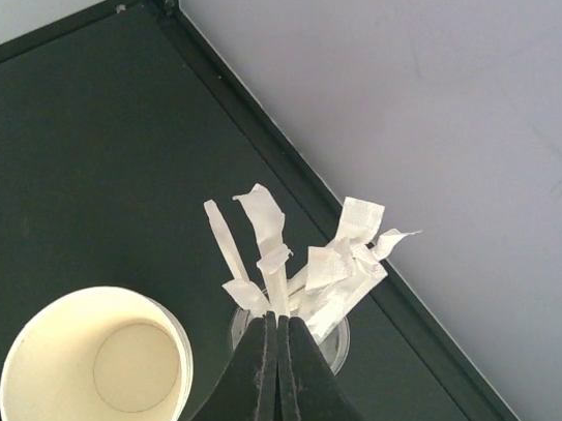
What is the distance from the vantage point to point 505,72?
0.214m

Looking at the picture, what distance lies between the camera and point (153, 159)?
0.388 meters

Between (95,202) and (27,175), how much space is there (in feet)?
0.232

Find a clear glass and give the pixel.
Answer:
[339,338]

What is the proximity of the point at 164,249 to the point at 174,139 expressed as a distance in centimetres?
11.3

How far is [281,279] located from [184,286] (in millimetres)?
216

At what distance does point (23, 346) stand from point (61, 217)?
18.4 centimetres

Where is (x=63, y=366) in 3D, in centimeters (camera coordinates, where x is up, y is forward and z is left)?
(-9.4, 23.8, 13.0)

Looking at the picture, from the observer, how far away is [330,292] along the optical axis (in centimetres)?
15.7

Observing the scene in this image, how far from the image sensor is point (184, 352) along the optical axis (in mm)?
211

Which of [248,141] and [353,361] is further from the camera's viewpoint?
[248,141]

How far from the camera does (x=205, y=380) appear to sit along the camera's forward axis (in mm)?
332

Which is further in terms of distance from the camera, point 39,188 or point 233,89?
point 233,89

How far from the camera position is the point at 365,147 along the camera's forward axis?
0.351 metres

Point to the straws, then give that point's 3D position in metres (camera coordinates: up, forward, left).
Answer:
[325, 269], at (-0.020, 0.143, -0.015)

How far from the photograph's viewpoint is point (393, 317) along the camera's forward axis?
37.9cm

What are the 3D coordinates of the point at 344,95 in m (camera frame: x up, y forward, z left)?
(0.095, 0.335, -0.052)

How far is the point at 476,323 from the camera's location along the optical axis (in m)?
0.362

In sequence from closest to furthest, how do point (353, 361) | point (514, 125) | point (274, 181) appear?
point (514, 125)
point (353, 361)
point (274, 181)
